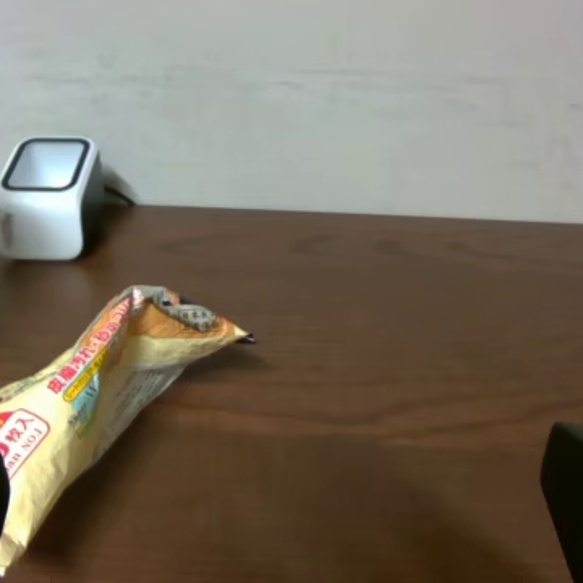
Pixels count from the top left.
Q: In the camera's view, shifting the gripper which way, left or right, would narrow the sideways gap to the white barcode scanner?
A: left
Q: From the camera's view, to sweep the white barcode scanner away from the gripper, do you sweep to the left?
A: yes
